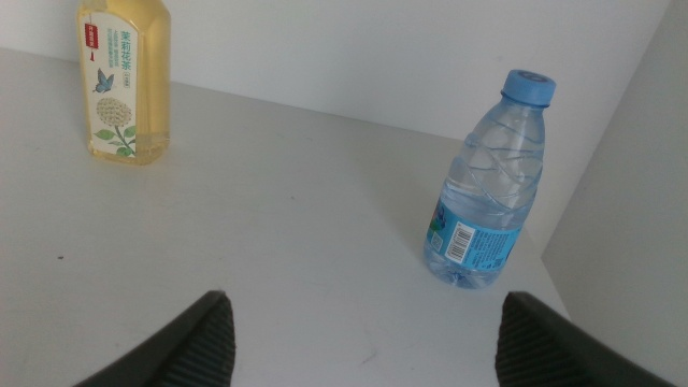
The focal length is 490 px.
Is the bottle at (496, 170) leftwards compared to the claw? No.
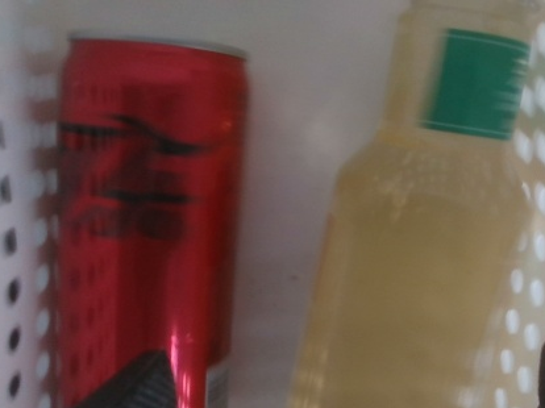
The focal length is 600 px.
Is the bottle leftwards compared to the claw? No.
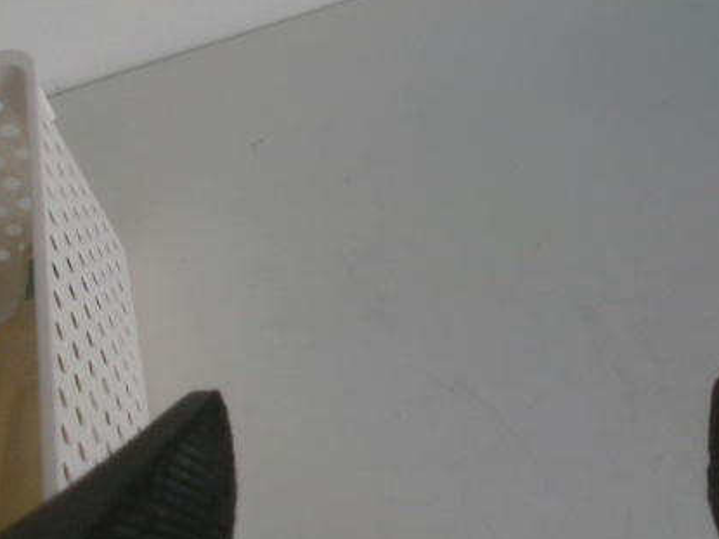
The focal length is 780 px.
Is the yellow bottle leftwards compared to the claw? Yes.
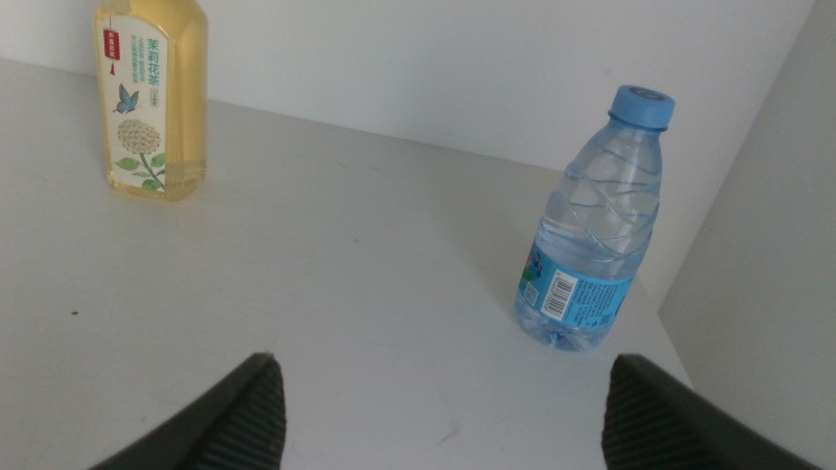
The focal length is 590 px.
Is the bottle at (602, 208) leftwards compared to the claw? No.
